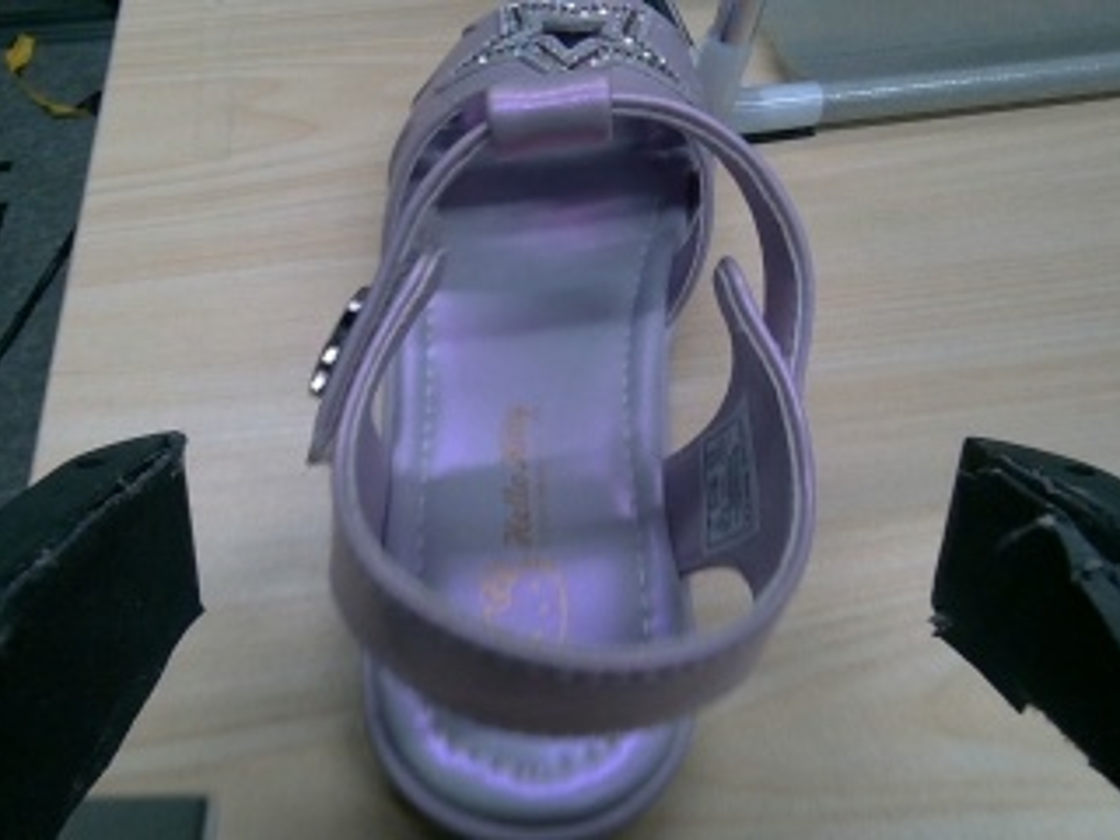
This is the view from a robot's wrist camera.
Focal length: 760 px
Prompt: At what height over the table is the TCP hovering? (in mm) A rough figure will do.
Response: about 34 millimeters

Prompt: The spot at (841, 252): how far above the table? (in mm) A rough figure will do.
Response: about 0 millimeters

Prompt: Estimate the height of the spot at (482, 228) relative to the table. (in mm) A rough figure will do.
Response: about 19 millimeters

